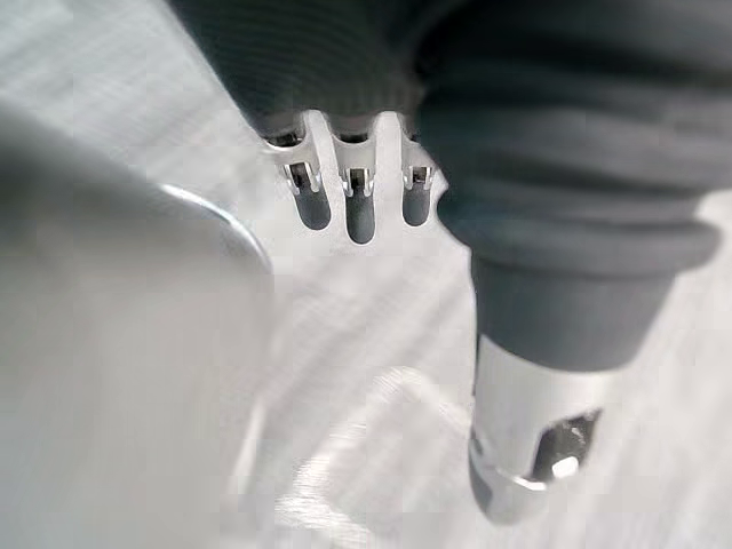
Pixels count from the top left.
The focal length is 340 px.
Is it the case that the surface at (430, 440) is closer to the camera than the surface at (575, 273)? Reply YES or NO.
NO
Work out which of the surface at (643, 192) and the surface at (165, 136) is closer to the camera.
the surface at (643, 192)
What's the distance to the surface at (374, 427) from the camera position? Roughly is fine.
roughly 51 cm
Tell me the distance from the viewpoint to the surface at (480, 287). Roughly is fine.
roughly 6 cm
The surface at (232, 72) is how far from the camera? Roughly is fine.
roughly 6 cm
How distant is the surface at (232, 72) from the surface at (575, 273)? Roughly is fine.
roughly 7 cm
